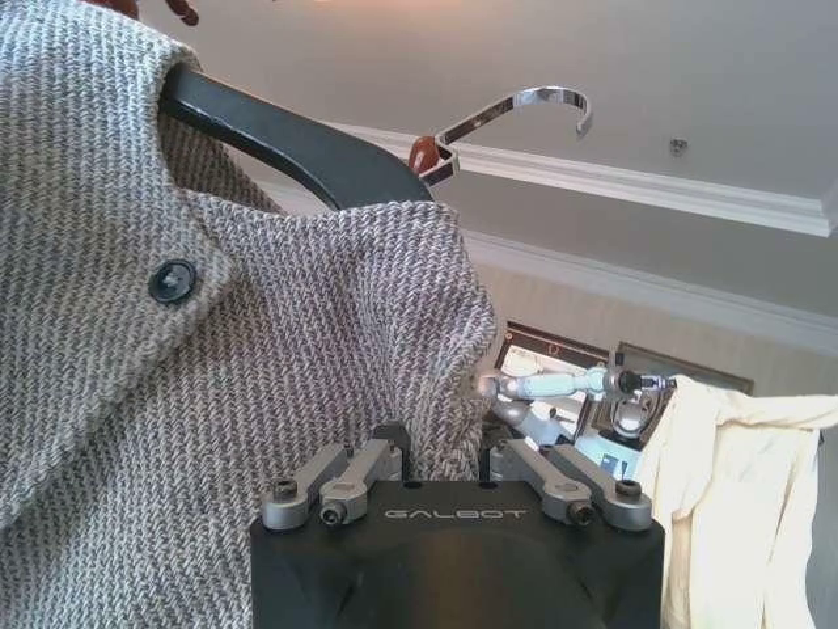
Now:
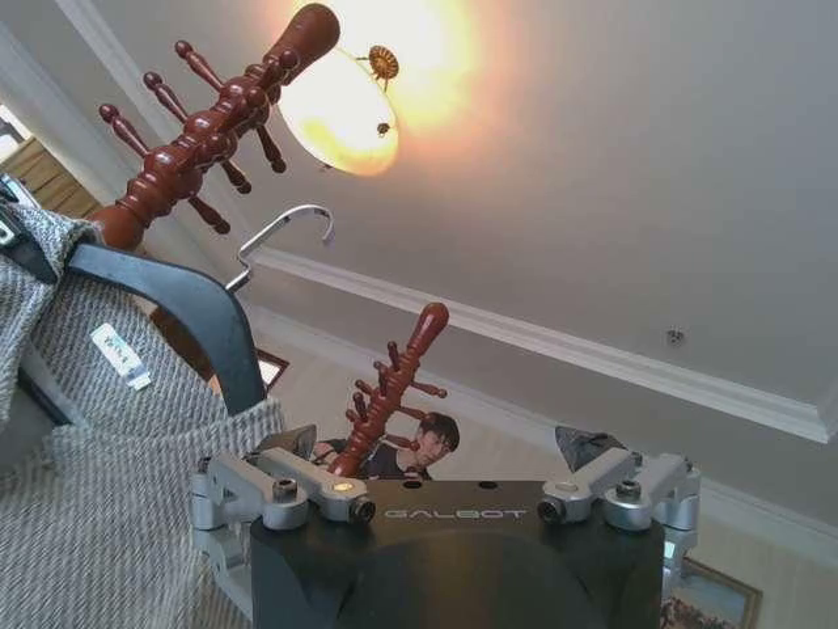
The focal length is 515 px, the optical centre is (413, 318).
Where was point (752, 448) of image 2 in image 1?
[752, 252]
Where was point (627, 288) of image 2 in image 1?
[627, 98]
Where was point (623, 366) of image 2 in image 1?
[623, 185]
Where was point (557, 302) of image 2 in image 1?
[551, 124]
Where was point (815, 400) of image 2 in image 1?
[820, 194]
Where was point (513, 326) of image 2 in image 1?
[507, 159]
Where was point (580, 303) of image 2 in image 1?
[576, 122]
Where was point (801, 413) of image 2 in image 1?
[805, 209]
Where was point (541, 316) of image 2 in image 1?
[535, 143]
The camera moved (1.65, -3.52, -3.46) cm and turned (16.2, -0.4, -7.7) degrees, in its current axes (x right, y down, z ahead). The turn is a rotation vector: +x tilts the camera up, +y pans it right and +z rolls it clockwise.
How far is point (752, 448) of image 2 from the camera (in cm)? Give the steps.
Match in image 1: (752, 252)
Lens distortion: small
With the camera's turn undone = (752, 252) rotated by (-16.2, 0.4, 7.7) degrees = (759, 446)
Parallax in x = 759 − 752 = 7 px, too small to triangulate
Depth ≈ 274.1 cm
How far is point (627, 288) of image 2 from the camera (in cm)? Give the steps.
Match in image 1: (627, 98)
Lens distortion: small
With the camera's turn undone = (627, 98) rotated by (-16.2, 0.4, 7.7) degrees = (633, 283)
Parallax in x = 633 − 627 = 6 px, too small to triangulate
Depth ≈ 243.5 cm
